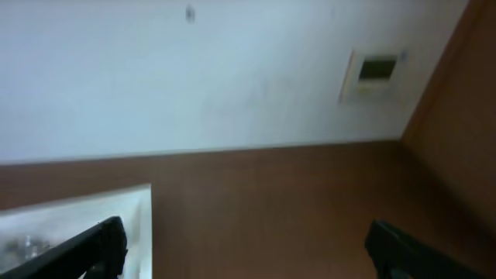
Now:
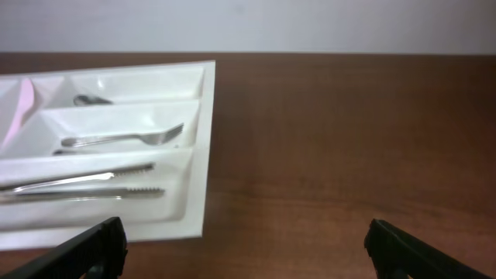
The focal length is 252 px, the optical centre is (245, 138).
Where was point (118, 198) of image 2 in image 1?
out of view
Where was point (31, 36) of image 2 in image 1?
out of view
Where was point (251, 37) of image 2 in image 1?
[183, 146]
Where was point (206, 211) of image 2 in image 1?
out of view
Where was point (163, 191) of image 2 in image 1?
out of view
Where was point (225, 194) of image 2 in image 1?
out of view
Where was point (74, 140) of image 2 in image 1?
out of view
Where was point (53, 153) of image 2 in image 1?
out of view
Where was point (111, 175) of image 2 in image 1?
out of view
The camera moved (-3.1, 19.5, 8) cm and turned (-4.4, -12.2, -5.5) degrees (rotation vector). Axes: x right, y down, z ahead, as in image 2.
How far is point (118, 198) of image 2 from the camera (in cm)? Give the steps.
Match in image 1: out of view, so can't triangulate
Estimated depth ≈ 31.0 cm
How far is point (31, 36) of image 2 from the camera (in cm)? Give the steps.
Match in image 1: out of view, so can't triangulate
Estimated depth ≈ 62.9 cm
